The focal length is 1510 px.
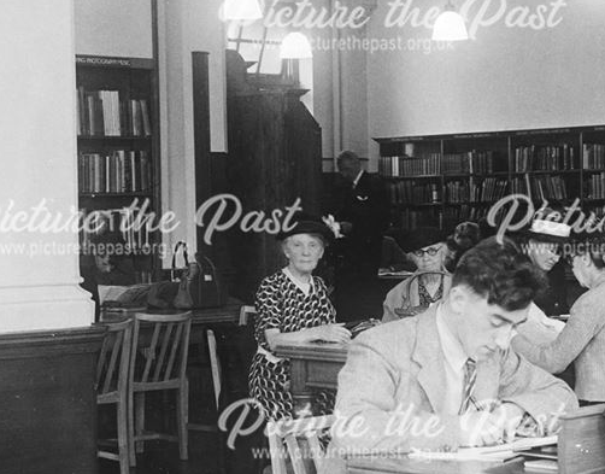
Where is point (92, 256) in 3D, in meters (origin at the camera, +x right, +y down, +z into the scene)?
(-1.54, 0.14, 11.25)

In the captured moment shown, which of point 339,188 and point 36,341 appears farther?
point 339,188

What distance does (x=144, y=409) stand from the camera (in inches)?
361

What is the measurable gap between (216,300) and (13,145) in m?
4.06

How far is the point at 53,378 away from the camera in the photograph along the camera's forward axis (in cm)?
568

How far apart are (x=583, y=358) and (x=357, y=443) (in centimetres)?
233

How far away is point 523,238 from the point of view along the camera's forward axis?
7579 mm

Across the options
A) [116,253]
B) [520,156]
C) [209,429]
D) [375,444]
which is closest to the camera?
[375,444]

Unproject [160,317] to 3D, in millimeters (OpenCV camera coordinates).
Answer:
(-756, 432, 8166)

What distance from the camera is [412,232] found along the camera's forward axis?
50.4 feet

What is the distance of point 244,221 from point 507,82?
3791 mm

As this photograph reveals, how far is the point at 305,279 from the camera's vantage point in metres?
6.50

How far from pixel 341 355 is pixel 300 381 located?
312mm

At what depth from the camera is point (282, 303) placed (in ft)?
21.0

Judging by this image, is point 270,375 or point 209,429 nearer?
point 270,375

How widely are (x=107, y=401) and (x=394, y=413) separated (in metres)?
4.55

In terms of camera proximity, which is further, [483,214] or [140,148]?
[483,214]

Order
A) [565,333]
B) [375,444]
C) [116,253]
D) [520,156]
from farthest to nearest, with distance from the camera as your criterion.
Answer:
[520,156] → [116,253] → [565,333] → [375,444]

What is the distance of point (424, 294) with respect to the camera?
24.5ft

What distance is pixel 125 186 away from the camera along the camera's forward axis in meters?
11.5

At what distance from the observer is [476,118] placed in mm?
15420

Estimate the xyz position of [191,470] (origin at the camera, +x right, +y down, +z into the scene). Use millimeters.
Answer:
(-587, 1236, 8060)

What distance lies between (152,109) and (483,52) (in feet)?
15.9
